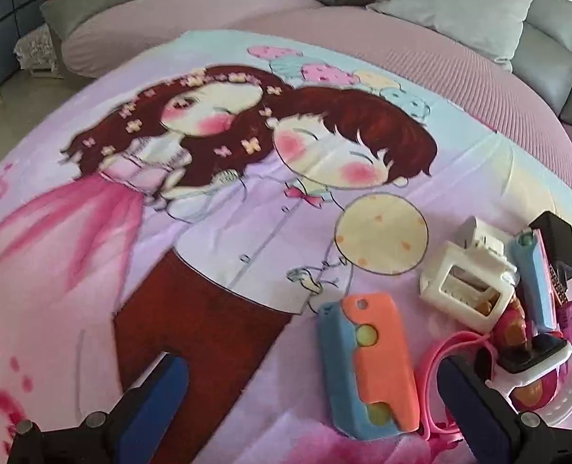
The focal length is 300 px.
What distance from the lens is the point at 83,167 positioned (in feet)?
0.639

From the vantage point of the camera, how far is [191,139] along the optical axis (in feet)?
0.699

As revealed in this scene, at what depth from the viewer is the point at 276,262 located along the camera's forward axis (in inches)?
6.40

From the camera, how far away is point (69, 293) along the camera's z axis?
0.137m

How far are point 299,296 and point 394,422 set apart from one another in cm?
8.0

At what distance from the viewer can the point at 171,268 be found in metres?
0.154

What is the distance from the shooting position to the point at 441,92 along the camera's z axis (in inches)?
13.38

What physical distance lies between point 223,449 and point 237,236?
115 millimetres

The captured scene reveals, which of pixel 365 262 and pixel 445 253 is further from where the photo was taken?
pixel 365 262

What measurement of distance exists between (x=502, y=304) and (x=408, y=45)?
512mm

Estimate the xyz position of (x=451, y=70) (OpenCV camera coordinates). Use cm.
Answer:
(27.3, -29.4, 39.7)

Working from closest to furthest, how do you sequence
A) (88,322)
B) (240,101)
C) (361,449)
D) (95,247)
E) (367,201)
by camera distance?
(361,449), (88,322), (95,247), (367,201), (240,101)

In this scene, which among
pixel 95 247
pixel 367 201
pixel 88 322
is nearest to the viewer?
pixel 88 322

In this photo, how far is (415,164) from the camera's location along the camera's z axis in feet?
0.708

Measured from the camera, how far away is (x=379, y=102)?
0.263 metres

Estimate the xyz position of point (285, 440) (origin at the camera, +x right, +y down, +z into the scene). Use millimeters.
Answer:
(-2, 94, 110)

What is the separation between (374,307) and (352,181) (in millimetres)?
101

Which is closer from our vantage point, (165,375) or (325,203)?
(165,375)

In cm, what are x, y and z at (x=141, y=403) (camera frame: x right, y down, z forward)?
(-4.5, 4.9, 7.0)

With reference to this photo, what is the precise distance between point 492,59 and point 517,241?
0.686 metres

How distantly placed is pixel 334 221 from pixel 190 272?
9.2cm

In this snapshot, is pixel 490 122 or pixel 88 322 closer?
pixel 88 322

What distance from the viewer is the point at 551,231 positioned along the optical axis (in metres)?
0.168
